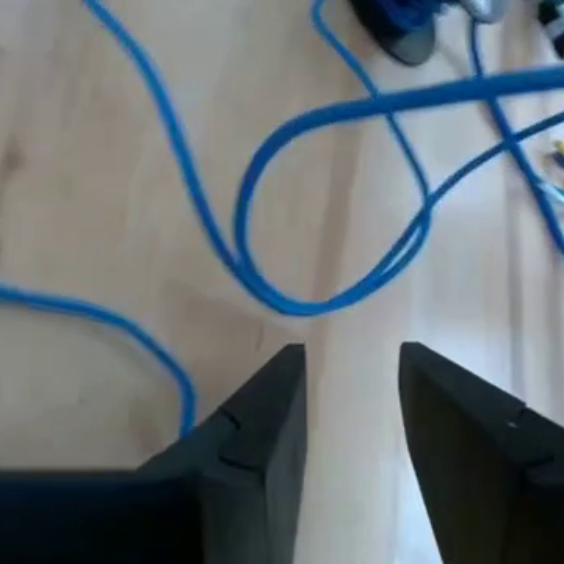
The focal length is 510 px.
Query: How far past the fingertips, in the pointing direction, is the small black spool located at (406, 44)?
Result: 13.0 cm
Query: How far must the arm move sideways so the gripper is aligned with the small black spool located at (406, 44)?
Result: right: 3.2 cm
